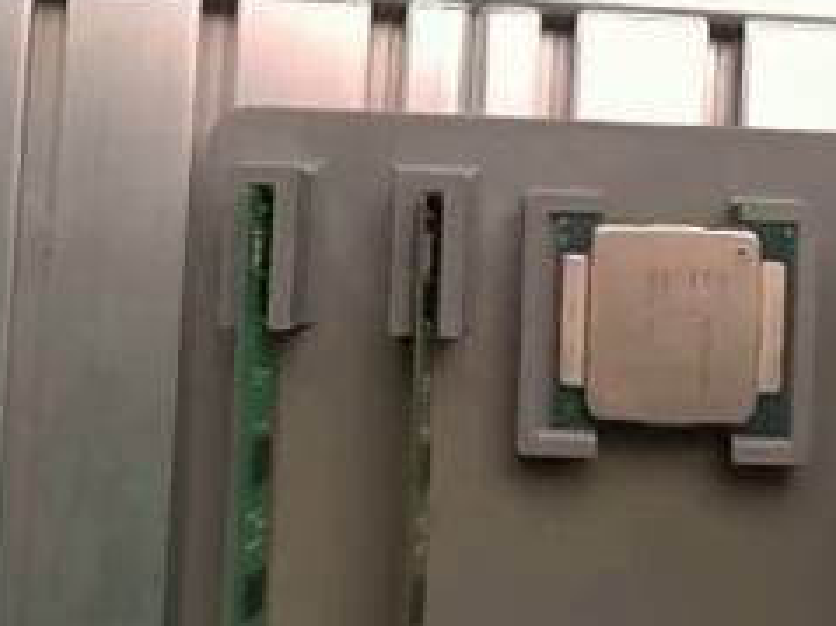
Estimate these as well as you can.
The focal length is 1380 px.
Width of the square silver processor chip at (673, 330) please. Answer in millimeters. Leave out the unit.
38

